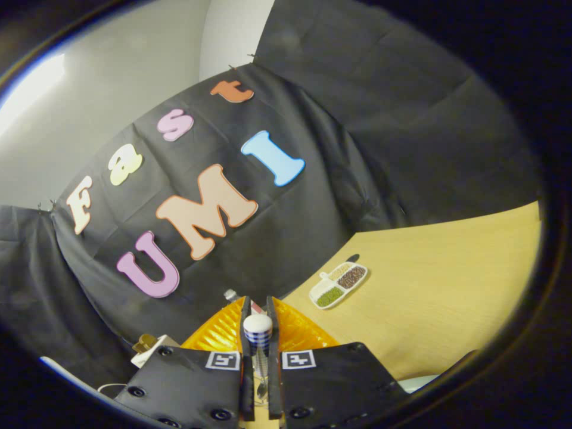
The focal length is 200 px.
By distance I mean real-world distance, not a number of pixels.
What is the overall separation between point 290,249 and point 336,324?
1.665 ft

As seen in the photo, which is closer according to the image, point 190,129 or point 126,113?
point 190,129

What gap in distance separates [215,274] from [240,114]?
981 millimetres

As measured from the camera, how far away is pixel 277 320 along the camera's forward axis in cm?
9.5

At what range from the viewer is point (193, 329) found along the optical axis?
722 mm

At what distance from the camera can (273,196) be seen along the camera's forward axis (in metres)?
0.88

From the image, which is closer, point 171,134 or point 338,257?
point 338,257

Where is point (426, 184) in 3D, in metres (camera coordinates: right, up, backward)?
(0.626, 0.157, -0.689)

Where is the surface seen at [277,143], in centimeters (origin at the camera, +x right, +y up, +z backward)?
(-3.5, 40.4, -91.6)

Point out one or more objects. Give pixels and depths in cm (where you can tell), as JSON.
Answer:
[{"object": "spoon", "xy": [257, 332], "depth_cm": 7.4}, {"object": "wooden table", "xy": [441, 286]}, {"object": "sectioned dish", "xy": [338, 285], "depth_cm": 47.7}, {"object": "orange basket", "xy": [226, 333], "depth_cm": 8.0}]

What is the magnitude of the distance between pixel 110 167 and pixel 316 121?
49.05 inches

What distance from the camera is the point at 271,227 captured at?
0.85 meters

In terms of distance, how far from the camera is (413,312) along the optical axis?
231mm

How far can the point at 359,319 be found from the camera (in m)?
0.32

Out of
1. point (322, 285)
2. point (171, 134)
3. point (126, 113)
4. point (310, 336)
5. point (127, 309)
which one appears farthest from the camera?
point (126, 113)

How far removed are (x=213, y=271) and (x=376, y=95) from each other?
3.790 ft

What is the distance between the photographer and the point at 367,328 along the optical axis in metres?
0.27

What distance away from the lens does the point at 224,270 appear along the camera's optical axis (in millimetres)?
795
